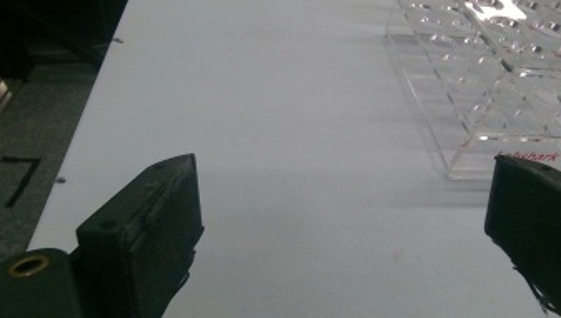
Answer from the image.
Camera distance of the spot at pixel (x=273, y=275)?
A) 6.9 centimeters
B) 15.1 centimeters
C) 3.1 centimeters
B) 15.1 centimeters
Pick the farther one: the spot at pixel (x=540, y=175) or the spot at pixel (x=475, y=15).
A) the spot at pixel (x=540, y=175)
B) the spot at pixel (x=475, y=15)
B) the spot at pixel (x=475, y=15)
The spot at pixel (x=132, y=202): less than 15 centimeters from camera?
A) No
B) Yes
B) Yes
